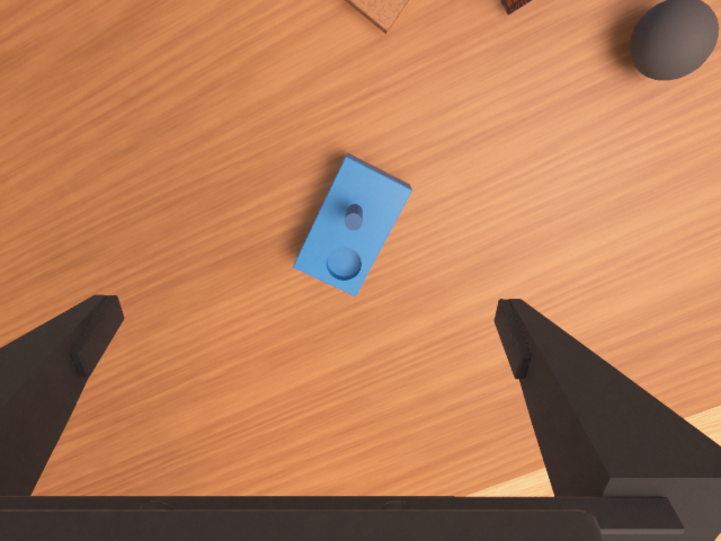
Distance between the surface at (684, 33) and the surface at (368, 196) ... 17 cm
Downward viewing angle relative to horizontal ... 71 deg
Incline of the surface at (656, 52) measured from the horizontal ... 52 deg
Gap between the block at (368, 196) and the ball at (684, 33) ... 13 cm
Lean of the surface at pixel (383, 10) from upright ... 90 deg
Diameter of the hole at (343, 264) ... 2 cm
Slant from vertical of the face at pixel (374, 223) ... 90 deg
